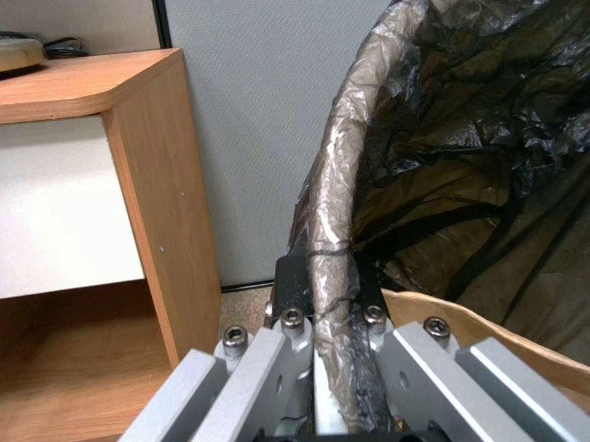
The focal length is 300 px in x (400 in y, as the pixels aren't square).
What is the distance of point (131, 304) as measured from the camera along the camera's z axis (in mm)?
618

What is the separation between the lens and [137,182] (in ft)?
1.00

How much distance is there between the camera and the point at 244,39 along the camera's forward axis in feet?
1.58

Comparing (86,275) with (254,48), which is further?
(254,48)

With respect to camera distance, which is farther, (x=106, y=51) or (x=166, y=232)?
(x=106, y=51)

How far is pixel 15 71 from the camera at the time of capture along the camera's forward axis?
1.255ft

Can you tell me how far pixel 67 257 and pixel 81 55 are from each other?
1.094 ft

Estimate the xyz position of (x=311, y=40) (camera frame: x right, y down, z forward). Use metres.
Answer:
(0.028, -0.223, 0.490)

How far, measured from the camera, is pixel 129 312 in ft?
1.98

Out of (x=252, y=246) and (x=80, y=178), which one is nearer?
(x=80, y=178)

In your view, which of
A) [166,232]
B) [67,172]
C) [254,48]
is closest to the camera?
[67,172]

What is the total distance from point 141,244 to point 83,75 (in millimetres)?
166

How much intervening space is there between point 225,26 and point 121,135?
26.3 cm

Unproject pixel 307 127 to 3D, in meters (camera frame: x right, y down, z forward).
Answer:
(0.025, -0.135, 0.569)

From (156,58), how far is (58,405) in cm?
42.7

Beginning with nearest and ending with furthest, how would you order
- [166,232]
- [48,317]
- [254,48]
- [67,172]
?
1. [67,172]
2. [166,232]
3. [254,48]
4. [48,317]

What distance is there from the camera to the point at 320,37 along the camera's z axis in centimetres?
48.9

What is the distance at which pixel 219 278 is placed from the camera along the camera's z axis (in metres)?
0.69

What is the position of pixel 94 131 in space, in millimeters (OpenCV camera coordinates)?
(-178, -63, 270)

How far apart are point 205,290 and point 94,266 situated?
0.823 ft

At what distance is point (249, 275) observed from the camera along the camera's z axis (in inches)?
28.74

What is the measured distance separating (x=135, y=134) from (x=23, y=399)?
1.379ft

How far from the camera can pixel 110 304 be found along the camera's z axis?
621 millimetres
